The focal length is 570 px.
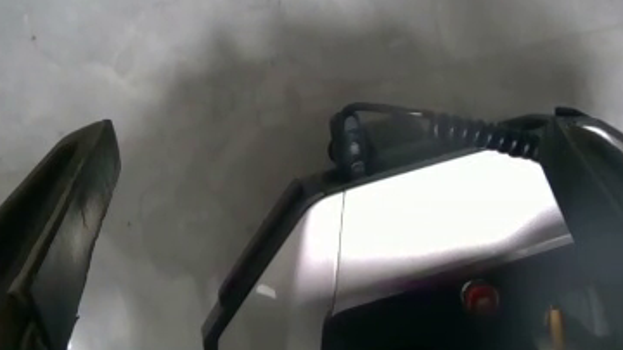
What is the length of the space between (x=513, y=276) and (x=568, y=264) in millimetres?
47

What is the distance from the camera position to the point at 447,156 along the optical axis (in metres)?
0.420

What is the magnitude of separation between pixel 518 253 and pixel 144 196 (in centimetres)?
39.9

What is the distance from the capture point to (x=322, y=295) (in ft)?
1.480

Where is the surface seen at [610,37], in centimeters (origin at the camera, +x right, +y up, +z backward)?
(35.6, 16.4, -67.7)

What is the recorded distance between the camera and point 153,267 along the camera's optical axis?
657 millimetres

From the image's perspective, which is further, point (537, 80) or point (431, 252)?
point (537, 80)

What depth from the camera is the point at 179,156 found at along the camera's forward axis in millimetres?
627

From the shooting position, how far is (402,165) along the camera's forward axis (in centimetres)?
43.0

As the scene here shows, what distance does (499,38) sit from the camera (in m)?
0.655

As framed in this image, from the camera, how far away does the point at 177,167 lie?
63.0cm

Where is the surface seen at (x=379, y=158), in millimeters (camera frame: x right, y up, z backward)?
(53, 13, -444)

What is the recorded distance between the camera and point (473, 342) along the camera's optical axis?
1.559ft

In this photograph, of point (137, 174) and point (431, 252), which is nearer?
point (431, 252)

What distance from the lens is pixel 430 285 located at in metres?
0.460

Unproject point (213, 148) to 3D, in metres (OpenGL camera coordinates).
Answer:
(-0.110, 0.030, -0.631)

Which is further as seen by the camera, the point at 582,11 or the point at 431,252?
the point at 582,11

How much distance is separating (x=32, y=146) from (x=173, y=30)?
0.651 feet

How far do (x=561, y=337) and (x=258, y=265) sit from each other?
269 mm

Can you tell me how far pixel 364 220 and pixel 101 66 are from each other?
1.113 feet

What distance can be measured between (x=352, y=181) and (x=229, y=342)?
16.7 cm
